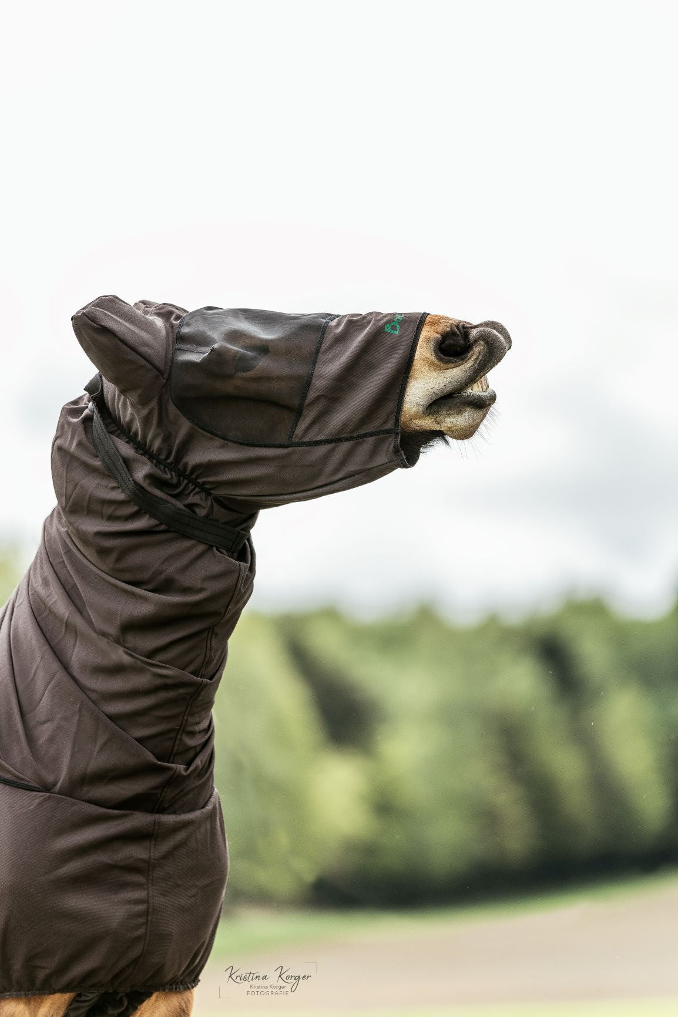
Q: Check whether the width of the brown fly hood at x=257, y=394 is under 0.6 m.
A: Yes.
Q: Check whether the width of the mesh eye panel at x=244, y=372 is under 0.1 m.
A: No.
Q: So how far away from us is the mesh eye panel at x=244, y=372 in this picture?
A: 2.25 m.
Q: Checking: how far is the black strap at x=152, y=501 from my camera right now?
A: 2.29 m.
